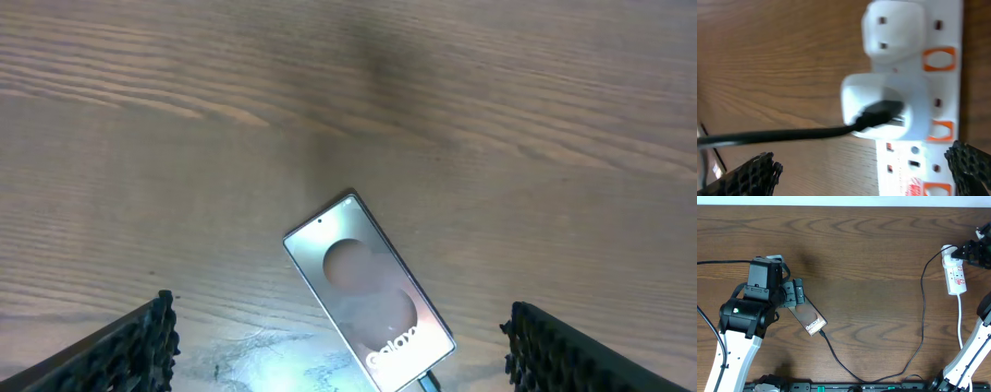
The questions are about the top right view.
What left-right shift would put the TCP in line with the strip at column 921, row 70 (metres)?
right 0.049

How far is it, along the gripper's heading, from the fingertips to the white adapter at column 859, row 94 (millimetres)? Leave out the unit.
43

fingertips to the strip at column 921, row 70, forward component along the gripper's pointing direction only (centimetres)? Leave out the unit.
5.4

